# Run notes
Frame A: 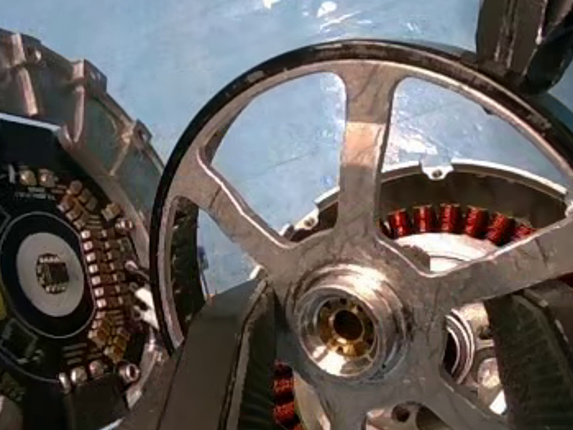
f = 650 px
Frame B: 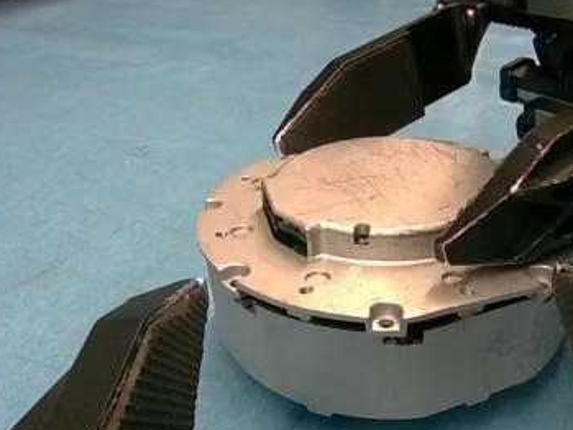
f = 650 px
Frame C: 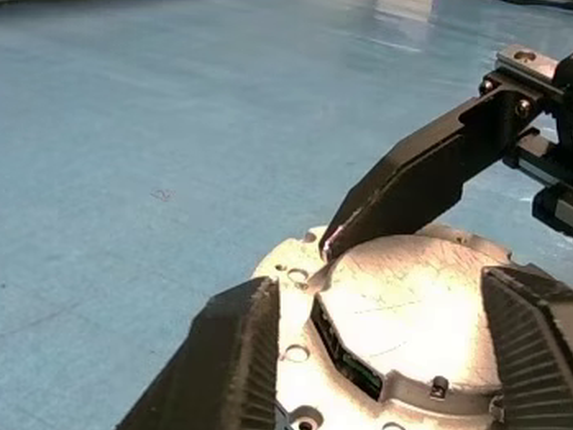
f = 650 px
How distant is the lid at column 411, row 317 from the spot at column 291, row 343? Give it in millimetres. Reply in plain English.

The spot at column 291, row 343 and the lid at column 411, row 317 sit about 28 millimetres from each other.

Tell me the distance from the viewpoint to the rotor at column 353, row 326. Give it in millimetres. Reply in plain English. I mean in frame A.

The camera sees the rotor at column 353, row 326 at a depth of 101 millimetres.

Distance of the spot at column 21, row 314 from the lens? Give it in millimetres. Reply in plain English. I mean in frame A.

The spot at column 21, row 314 lies at roughly 125 millimetres from the camera.

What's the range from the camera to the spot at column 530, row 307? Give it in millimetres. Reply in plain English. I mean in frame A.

From where the picture was taken, the spot at column 530, row 307 is about 82 millimetres away.

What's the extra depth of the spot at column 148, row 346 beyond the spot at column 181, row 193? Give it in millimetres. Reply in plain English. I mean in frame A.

The depth of the spot at column 148, row 346 minus the depth of the spot at column 181, row 193 comes out to 27 millimetres.

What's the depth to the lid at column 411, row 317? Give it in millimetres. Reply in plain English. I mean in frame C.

The depth of the lid at column 411, row 317 is 148 millimetres.

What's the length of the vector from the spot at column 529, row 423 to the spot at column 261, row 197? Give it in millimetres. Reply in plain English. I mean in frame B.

The straight-line distance between the spot at column 529, row 423 and the spot at column 261, row 197 is 84 millimetres.

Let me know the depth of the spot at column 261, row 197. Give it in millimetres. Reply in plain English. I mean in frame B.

In camera coordinates, the spot at column 261, row 197 has a depth of 166 millimetres.

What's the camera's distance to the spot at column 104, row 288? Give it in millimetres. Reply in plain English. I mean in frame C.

The z-distance from the camera to the spot at column 104, row 288 is 227 millimetres.

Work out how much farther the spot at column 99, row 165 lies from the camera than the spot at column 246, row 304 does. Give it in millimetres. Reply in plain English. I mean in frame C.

Behind the spot at column 246, row 304, at a greater camera distance, sits the spot at column 99, row 165, by 232 millimetres.

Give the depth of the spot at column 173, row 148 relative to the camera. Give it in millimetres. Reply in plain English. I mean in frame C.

The scene depth at the spot at column 173, row 148 is 345 millimetres.

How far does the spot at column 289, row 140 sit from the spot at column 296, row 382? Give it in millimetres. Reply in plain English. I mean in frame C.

The distance from the spot at column 296, row 382 to the spot at column 289, row 140 is 248 millimetres.

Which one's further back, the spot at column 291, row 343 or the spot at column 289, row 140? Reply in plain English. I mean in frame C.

When the spot at column 291, row 343 and the spot at column 289, row 140 are compared by camera distance, the farther is the spot at column 289, row 140.

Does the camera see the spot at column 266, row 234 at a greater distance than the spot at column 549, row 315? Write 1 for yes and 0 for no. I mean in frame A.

1

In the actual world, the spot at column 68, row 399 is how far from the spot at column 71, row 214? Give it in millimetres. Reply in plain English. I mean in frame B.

The real-world distance between the spot at column 68, row 399 and the spot at column 71, row 214 is approximately 189 millimetres.

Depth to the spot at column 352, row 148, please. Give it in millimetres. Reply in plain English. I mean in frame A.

The range from the camera to the spot at column 352, row 148 is 97 millimetres.

